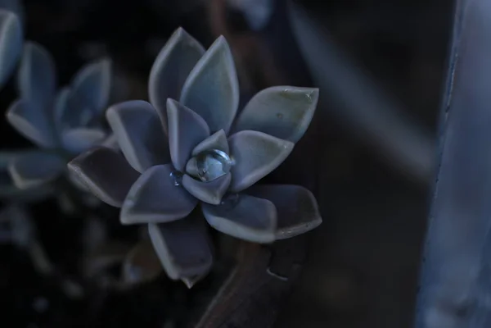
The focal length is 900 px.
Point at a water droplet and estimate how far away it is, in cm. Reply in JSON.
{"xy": [213, 164], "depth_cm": 28.5}
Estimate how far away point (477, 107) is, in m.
0.279
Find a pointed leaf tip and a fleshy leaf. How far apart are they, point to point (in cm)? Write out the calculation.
Pointed leaf tip: pixel (213, 87), depth ~ 28.1 cm
Fleshy leaf: pixel (173, 70), depth ~ 28.4 cm
Difference across the image ~ 1.4 cm
Depth difference = 28.4 - 28.1 = 0.3 cm
Total distance = sqrt(difference across the image**2 + depth difference**2) = sqrt(1.4**2 + 0.3**2) = 1.4 cm
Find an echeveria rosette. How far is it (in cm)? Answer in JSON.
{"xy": [201, 157], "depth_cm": 28.6}
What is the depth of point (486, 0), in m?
0.273
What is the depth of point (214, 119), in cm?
28.8
